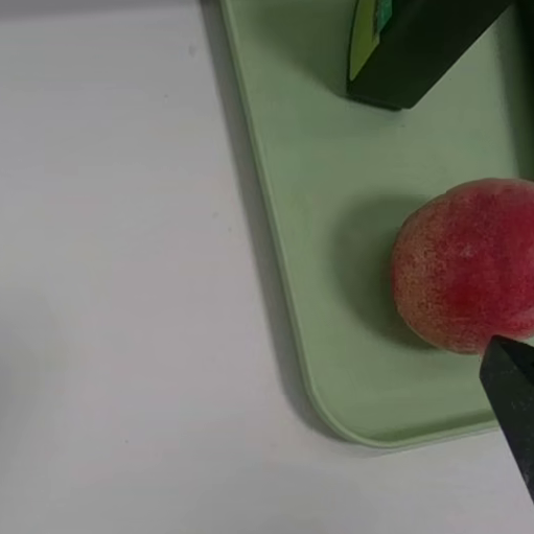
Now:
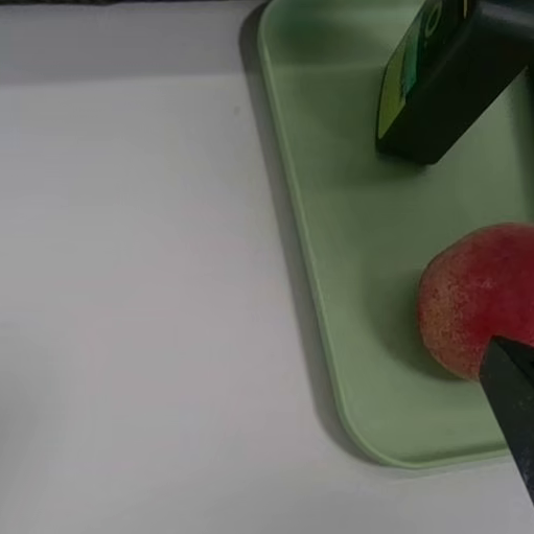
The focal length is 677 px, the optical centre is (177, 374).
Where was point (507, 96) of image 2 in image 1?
[493, 30]
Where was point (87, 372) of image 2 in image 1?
[31, 355]
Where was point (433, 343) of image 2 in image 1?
[408, 313]
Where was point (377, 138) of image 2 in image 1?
[348, 80]
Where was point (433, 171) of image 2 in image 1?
[408, 116]
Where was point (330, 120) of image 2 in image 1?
[296, 60]
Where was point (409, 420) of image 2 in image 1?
[381, 394]
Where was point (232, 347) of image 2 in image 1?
[191, 321]
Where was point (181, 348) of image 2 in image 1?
[134, 324]
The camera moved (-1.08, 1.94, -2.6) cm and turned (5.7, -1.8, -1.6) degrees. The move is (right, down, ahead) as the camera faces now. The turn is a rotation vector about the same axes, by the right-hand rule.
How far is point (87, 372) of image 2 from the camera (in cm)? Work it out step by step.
Match in image 1: (31, 355)
Lens distortion: small
With the camera's turn undone = (31, 355) rotated by (-5.7, 1.8, 1.6) degrees = (53, 419)
Parallax in y = 419 − 372 = 47 px
Pixels from centre = 419 − 374 = 45 px
Depth = (focal length × move down − pixels from centre × move ahead) / parallax = (677 × 1.94 − 45 × (-2.6)) / 47 = (1313.38 − (-117)) / 47 = 1430.38 / 47 = 30.4 cm
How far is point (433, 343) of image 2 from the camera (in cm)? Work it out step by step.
Match in image 1: (408, 313)
Lens distortion: small
With the camera's turn undone = (408, 313) rotated by (-5.7, 1.8, 1.6) degrees = (432, 387)
Parallax in y = 387 − 343 = 44 px
Pixels from centre = 387 − 374 = 13 px
Depth = (focal length × move down − pixels from centre × move ahead) / parallax = (677 × 1.94 − 13 × (-2.6)) / 44 = (1313.38 − (-33.8)) / 44 = 1347.18 / 44 = 30.6 cm
